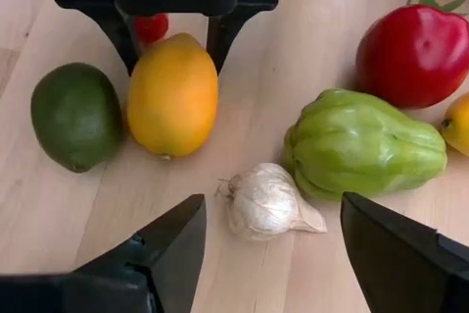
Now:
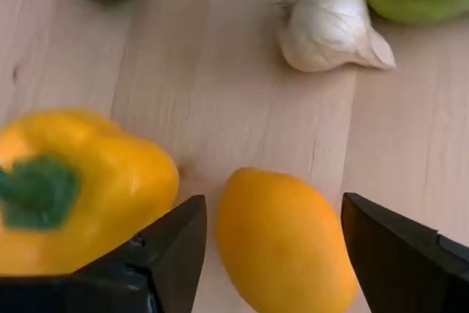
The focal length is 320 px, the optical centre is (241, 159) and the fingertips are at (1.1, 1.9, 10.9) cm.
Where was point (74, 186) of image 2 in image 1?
out of view
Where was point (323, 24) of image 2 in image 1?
[257, 216]
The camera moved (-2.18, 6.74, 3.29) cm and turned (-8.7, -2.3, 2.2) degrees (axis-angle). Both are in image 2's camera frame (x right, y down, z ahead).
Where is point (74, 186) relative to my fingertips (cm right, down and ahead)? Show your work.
In image 1: out of view, so can't triangulate
Estimated depth ≈ 11.6 cm
Right of the camera = (x - centre x) × depth / focal length = (74 - 241) × 11.6 / 320 = -6.1 cm
Down from the camera = (y - centre y) × depth / focal length = (186 - 159) × 11.6 / 320 = 1.0 cm
Offset = (right, down, depth) - fingertips = (-6.1, 1.0, 11.6) - (1.1, 1.9, 10.9) = (-7.2, -0.9, 0.7) cm
Between the fingers? no
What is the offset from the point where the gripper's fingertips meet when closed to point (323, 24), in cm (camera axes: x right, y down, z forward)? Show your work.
In image 1: (257, 216)
Lens distortion: small
Without the rotation = (257, 216) rotated by (8.7, 2.3, -2.2) degrees = (271, 166)
Shift in y = 166 - 24 = 142 px
Pixels from centre = 166 - 159 = 7 px
Depth = (focal length × move down - pixels from centre × move ahead) / shift = (320 × 6.74 - 7 × 3.29) / 142 = (2156.8 - 23.03) / 142 = 2133.77 / 142 = 15.0 cm
Right of the camera = (x - centre x) × depth / focal length = (323 - 241) × 15.0 / 320 = 3.8 cm
Down from the camera = (y - centre y) × depth / focal length = (24 - 159) × 15.0 / 320 = -6.3 cm
Offset = (right, down, depth) - fingertips = (3.8, -6.3, 15.0) - (1.1, 1.9, 10.9) = (2.7, -8.2, 4.1) cm
Between the fingers? no
